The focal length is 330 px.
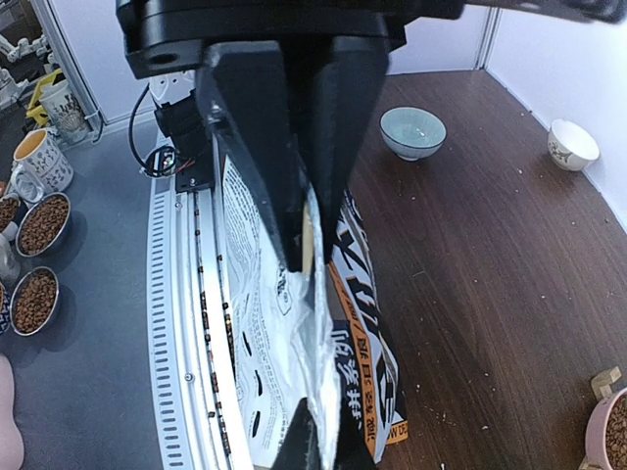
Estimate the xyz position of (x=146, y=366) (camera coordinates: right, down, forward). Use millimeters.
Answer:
(-220, 170, 363)

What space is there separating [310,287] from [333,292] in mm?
43

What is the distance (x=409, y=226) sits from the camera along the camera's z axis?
18.65 inches

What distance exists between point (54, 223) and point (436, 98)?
31.47 inches

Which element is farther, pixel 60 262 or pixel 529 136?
pixel 529 136

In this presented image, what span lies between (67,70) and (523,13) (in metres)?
1.049

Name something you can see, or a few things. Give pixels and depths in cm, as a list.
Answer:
- white cup (570, 144): 52.9 cm

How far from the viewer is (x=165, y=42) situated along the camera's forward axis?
67 millimetres

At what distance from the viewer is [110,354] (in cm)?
36.9

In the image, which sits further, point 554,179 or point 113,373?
point 554,179

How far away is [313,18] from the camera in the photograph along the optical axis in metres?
0.079

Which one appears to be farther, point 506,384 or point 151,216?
point 151,216

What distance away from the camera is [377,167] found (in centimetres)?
54.2

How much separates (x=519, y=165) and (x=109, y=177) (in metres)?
0.791

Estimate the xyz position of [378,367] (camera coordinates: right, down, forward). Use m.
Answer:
(0.029, 0.065, 0.151)

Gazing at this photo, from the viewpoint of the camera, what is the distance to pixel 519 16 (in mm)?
588

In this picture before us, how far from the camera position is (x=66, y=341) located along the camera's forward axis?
1.230ft

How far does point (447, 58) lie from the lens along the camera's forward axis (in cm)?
75.9
